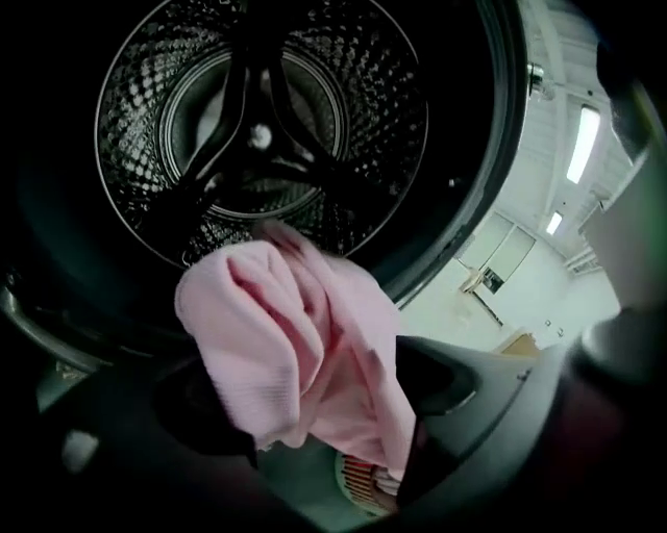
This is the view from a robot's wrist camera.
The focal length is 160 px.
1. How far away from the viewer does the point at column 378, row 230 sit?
24.4 centimeters
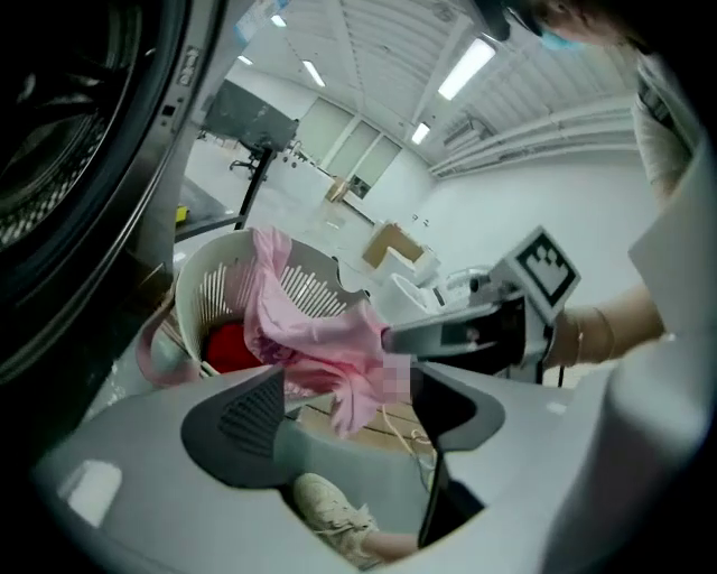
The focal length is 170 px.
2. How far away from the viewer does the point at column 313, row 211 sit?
265.7 centimeters
